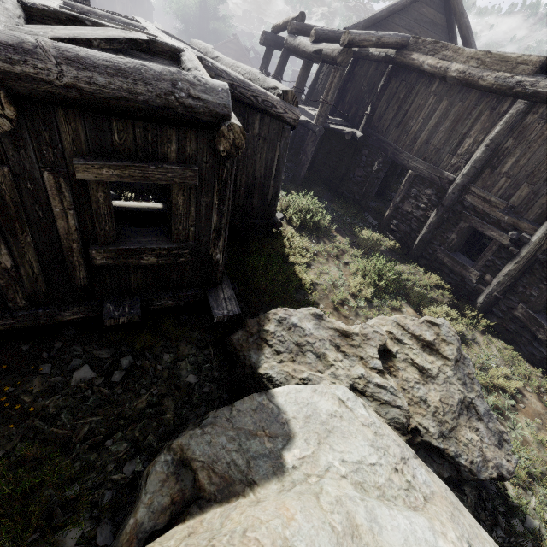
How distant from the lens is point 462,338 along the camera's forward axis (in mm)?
6520

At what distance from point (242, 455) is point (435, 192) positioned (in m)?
8.95

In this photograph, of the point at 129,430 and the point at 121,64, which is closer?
the point at 121,64

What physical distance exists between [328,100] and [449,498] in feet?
35.1

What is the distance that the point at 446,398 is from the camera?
3.83 meters

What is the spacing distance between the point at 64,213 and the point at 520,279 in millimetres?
9240

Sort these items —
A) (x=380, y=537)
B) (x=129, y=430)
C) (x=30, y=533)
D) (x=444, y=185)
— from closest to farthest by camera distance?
(x=380, y=537)
(x=30, y=533)
(x=129, y=430)
(x=444, y=185)

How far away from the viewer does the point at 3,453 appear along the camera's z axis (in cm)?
297

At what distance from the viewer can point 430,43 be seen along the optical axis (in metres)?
8.52

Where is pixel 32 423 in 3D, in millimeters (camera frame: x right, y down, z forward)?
(-2845, 1774, 3234)

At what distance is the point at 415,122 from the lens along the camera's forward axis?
9.02 metres

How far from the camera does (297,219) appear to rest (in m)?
8.60

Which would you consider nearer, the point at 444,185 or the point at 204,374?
the point at 204,374

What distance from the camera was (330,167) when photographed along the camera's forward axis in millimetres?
12719

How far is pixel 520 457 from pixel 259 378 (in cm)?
456

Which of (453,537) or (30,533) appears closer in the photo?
(453,537)

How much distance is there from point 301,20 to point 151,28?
24.2 feet

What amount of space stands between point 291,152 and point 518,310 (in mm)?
12712

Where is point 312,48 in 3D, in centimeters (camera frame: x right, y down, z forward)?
(142, -825, 1002)

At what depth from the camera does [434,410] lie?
3.72 m

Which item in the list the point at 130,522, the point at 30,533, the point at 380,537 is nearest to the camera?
the point at 380,537

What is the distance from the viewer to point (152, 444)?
338 centimetres

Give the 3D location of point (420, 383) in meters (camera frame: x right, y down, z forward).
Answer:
(2.08, 1.56, 3.87)
